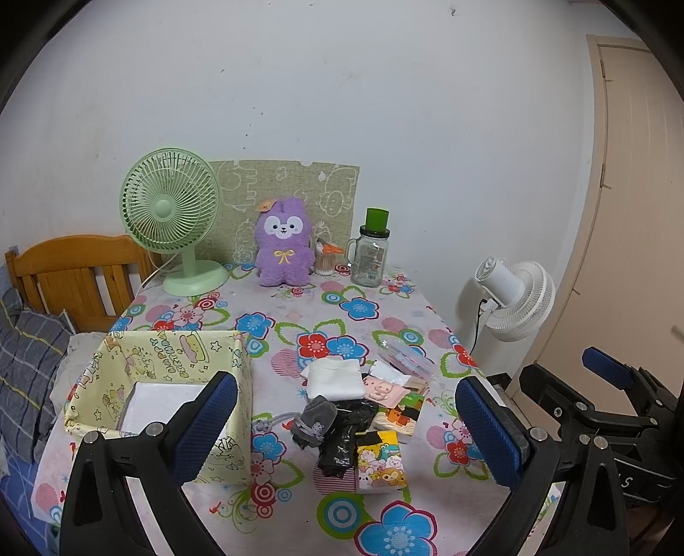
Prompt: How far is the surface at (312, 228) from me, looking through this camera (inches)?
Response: About 27.3 inches from the camera.

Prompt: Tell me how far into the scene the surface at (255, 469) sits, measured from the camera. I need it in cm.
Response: The surface at (255, 469) sits about 23.3 centimeters away.

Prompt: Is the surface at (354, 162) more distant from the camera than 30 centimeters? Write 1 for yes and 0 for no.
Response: 1

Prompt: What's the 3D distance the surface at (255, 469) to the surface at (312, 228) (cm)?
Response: Close to 59.5 centimeters.

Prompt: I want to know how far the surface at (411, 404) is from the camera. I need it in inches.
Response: Roughly 12.3 inches from the viewpoint.

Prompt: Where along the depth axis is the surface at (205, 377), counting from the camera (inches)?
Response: 11.8 inches from the camera.

